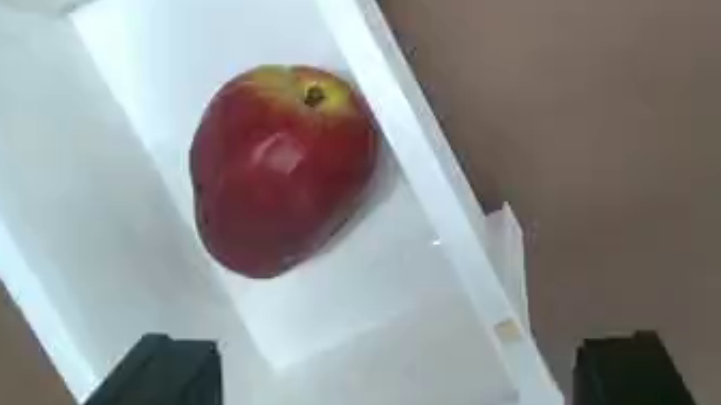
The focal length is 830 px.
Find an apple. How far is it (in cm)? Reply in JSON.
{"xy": [286, 140], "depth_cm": 31.0}
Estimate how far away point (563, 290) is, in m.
0.388
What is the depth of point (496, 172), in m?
0.378
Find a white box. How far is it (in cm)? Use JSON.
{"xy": [80, 48], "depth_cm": 36.8}
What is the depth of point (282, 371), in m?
0.397
